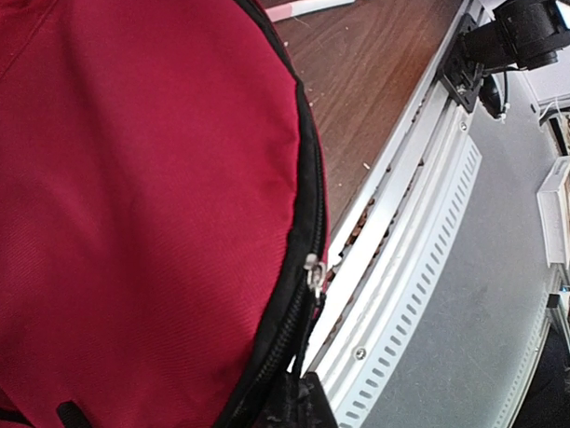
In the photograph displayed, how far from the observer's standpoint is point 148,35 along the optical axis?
0.107 m

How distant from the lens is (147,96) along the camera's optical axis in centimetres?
10.4

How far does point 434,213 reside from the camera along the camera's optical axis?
0.935 feet

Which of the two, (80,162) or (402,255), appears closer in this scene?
(80,162)

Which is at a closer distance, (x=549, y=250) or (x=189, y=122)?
(x=189, y=122)

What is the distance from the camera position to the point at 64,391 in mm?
104

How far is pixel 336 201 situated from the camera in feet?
0.777

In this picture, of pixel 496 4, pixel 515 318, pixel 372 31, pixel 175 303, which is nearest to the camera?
pixel 175 303

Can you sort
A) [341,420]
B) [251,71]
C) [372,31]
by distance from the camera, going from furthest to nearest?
1. [372,31]
2. [341,420]
3. [251,71]

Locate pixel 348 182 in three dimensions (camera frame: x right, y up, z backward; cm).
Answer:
(5.0, 2.5, -24.3)

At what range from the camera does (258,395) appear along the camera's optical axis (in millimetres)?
80

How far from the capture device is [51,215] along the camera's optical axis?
0.112 metres

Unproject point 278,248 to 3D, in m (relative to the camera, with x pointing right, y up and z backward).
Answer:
(-0.002, -0.010, -0.093)

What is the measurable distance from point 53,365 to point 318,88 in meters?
0.251

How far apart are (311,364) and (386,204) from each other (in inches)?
5.67

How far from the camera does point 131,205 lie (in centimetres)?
10.3

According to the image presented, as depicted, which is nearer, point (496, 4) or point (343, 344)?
point (343, 344)

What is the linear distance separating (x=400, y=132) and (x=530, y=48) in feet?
0.644

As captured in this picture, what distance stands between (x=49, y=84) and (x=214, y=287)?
12.6 cm

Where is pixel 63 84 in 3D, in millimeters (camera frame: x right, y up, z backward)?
(-102, 60, -112)

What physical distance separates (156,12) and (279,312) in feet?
0.421

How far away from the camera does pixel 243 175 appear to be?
10.2 cm

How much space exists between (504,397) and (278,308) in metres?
0.534
